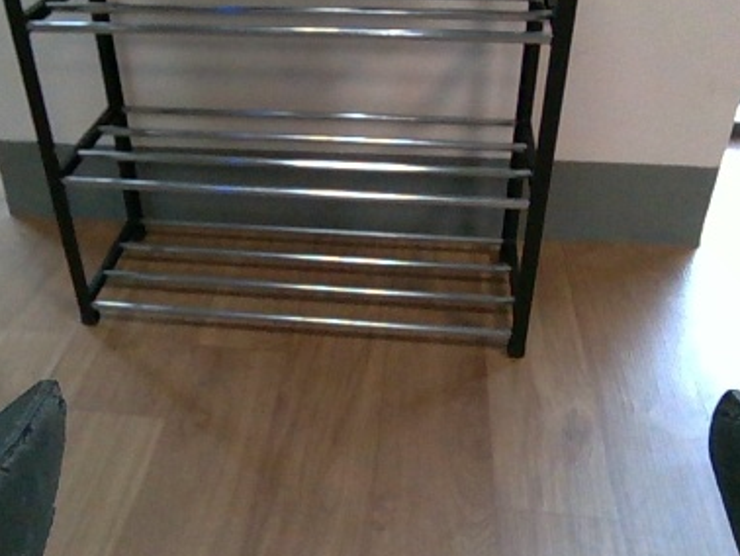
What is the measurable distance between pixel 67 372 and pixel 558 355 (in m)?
0.543

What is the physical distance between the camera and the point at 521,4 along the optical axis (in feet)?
2.750

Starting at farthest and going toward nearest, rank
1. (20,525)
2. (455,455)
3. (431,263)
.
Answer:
1. (431,263)
2. (455,455)
3. (20,525)

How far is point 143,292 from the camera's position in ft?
3.142

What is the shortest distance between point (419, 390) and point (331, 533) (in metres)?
0.195

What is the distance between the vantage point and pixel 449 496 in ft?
2.396

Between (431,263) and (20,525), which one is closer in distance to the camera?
(20,525)

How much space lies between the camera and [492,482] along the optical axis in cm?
74.4

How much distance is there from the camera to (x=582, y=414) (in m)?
0.812

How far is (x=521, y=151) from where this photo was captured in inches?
36.88

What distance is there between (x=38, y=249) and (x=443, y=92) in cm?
58.0

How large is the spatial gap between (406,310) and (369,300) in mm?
47

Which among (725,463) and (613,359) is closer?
(725,463)

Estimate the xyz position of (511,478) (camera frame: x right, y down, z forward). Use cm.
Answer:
(13.2, 18.6, 74.7)

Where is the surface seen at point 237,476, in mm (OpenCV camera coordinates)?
(-126, 189, 748)

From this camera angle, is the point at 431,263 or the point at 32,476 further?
the point at 431,263

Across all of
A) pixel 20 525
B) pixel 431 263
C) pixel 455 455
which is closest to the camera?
pixel 20 525

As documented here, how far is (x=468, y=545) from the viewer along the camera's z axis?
692 mm

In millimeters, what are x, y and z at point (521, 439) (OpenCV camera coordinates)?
(148, 158, 786)

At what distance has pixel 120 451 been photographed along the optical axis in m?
0.768

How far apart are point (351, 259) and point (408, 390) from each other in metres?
0.222

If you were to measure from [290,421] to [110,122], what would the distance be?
0.466m

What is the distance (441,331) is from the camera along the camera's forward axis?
2.925 ft
